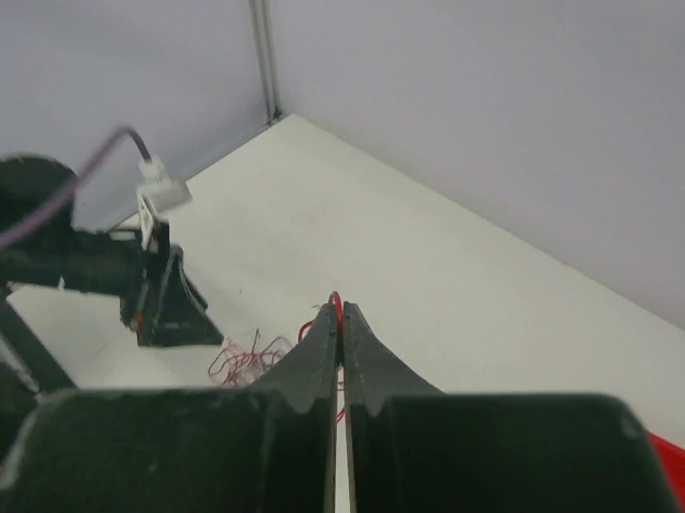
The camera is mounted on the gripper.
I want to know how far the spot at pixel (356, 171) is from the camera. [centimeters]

Roughly 90.7 cm from the viewpoint.

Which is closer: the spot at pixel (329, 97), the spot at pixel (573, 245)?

The closer one is the spot at pixel (573, 245).

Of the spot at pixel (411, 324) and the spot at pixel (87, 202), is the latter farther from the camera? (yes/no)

Yes.

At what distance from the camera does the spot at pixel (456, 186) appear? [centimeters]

The spot at pixel (456, 186) sits about 82.6 cm away.

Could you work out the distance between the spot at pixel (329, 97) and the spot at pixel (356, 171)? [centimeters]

Roughly 17.3 cm in a straight line.

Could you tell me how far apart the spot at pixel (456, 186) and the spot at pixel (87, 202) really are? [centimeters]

I'd say 73.0 cm.

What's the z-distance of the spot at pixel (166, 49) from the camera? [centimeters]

I'd say 76.5 cm.

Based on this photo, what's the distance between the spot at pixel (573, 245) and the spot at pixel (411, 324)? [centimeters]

That's roughly 32.5 cm.

